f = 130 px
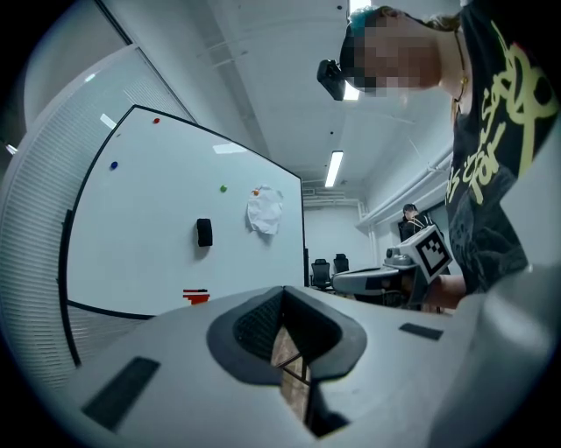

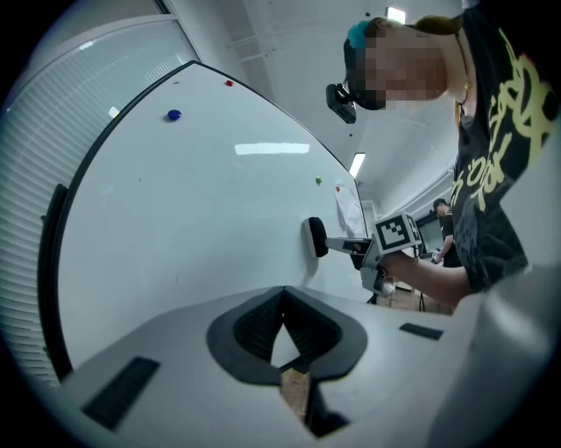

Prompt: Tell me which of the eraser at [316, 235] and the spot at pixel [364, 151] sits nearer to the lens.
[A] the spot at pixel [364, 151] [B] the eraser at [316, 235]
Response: B

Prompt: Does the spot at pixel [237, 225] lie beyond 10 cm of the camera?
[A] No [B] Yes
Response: B

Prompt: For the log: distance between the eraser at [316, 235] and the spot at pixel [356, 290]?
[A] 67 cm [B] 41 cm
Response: B

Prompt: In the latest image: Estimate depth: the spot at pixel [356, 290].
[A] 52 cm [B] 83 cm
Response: A

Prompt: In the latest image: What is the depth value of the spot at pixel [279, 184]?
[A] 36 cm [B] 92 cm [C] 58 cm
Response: A

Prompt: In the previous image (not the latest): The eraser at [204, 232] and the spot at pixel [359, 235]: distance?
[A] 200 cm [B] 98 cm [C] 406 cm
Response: C

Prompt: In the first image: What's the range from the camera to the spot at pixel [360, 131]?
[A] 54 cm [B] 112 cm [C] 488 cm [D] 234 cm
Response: D

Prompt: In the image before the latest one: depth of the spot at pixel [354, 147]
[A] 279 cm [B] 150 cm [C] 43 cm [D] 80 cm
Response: A

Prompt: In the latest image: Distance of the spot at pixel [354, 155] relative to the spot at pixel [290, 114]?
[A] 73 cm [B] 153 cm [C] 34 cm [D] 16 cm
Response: B

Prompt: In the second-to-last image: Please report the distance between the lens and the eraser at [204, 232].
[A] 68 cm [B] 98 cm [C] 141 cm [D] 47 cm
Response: D

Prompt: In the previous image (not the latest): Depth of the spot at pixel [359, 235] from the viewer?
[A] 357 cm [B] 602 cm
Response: A

